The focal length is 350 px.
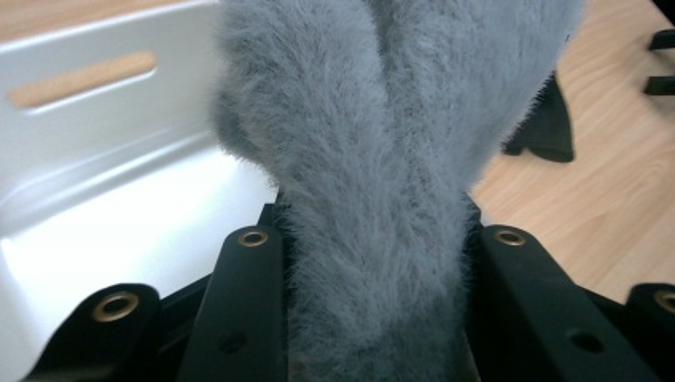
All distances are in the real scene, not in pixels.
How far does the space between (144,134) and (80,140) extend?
0.114ft

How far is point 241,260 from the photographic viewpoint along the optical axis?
0.228 ft

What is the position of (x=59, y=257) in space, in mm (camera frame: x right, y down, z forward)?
(-167, 40, 206)

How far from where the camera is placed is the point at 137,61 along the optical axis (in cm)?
25.8

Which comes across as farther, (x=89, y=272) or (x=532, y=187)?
(x=532, y=187)

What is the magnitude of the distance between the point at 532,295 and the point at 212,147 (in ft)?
0.759

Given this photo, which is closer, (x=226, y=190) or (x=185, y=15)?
(x=185, y=15)

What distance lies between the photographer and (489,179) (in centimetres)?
31.2

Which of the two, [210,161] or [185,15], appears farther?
[210,161]

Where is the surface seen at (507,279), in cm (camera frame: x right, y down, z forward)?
(3.1, 1.6, 6.3)

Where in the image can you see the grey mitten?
(382, 159)

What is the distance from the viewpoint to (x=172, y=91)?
21.1 cm

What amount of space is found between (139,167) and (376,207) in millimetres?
212

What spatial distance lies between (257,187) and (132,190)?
80 millimetres

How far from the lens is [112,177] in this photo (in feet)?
0.738

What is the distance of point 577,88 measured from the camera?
385mm

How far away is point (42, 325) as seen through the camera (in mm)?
194

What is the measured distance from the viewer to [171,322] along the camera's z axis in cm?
6.5
